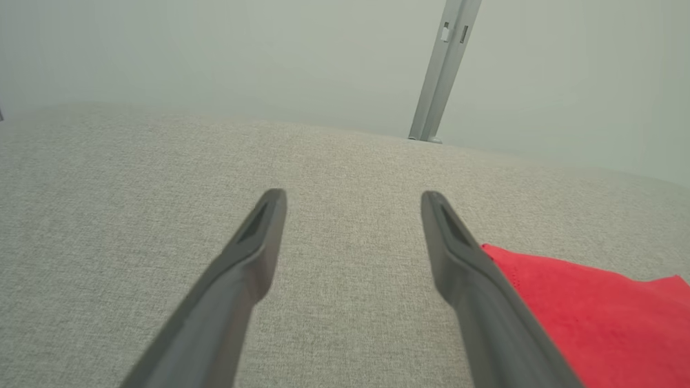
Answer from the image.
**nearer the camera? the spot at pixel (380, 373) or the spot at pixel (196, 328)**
spot at pixel (196, 328)

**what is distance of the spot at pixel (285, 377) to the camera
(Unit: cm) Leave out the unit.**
18.9

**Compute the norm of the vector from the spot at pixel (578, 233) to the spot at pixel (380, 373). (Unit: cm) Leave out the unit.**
26.5

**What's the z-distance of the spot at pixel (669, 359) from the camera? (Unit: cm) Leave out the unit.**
19.6

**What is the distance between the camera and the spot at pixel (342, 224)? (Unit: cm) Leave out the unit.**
29.1

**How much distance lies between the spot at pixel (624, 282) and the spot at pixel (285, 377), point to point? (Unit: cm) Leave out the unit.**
24.0

